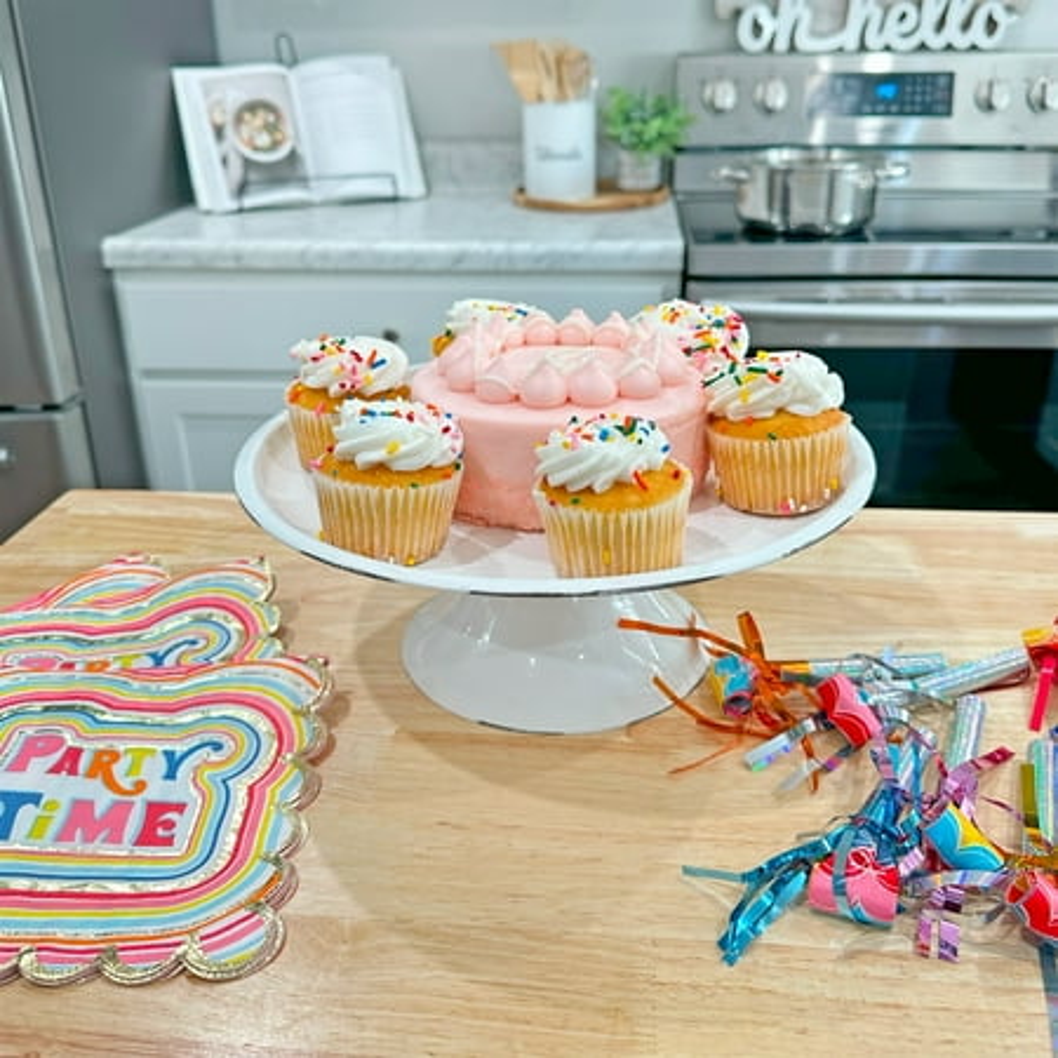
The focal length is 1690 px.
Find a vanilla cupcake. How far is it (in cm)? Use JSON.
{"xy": [389, 480], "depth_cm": 78.1}
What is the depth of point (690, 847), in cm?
72.7
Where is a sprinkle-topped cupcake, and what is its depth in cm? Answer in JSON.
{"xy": [777, 433], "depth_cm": 81.5}
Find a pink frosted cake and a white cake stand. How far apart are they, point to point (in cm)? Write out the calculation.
Pink frosted cake: pixel (558, 386), depth ≈ 82.8 cm
White cake stand: pixel (532, 610), depth ≈ 82.1 cm
Difference in the image plane ≈ 11.0 cm
Depth difference = 82.8 - 82.1 = 0.7 cm
Straight-line distance = √(difference in the image plane² + depth difference²) = √(11.0² + 0.7²) = 11.0 cm
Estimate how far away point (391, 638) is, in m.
0.88
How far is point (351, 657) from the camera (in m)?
0.86
